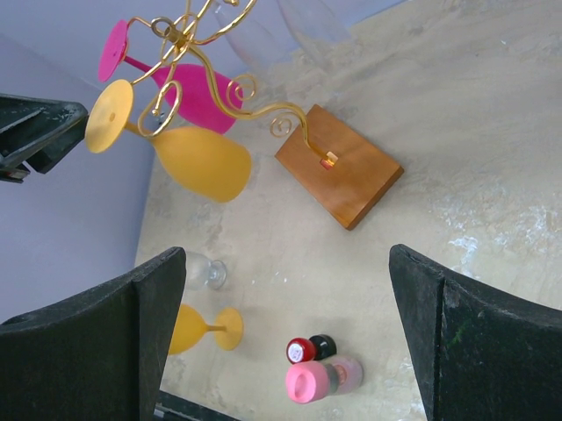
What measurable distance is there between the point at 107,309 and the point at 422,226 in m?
0.44

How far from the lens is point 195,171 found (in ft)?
1.27

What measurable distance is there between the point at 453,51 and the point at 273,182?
0.36 meters

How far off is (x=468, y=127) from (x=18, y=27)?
88.9cm

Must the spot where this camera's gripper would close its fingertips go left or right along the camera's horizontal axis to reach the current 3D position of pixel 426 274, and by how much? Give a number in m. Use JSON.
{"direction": "right", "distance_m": 0.046}

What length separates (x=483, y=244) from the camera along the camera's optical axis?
1.360 ft

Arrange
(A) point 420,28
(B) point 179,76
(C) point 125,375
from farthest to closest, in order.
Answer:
(A) point 420,28 > (B) point 179,76 > (C) point 125,375

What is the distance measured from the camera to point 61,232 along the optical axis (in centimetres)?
78.8

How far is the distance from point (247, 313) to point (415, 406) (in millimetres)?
304

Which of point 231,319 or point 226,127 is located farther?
point 231,319

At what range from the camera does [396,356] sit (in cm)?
44.2

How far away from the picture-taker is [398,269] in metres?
0.14

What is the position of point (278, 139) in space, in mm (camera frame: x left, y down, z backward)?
(15, -146, -670)

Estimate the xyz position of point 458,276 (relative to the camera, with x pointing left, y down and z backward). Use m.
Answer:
(-0.054, 0.019, -0.108)

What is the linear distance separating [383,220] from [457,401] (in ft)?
1.38

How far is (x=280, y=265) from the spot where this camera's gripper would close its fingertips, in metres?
0.45

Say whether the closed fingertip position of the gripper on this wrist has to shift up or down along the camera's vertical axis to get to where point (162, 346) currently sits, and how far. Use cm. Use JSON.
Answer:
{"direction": "down", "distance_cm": 3.3}

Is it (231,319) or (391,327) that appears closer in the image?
(391,327)

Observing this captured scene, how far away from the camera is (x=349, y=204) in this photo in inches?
20.32

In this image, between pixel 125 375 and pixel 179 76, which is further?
pixel 179 76

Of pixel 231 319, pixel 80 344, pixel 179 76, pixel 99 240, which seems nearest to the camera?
pixel 80 344

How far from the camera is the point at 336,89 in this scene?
616mm

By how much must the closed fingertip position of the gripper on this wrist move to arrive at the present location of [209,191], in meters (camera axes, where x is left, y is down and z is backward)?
(0.091, -0.044, -0.264)

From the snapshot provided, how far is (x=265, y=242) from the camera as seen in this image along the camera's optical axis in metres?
0.62

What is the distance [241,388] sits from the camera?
1.891ft

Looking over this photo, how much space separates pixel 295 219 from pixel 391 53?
1.049 feet

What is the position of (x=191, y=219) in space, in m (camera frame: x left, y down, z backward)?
(0.213, 0.010, -0.772)
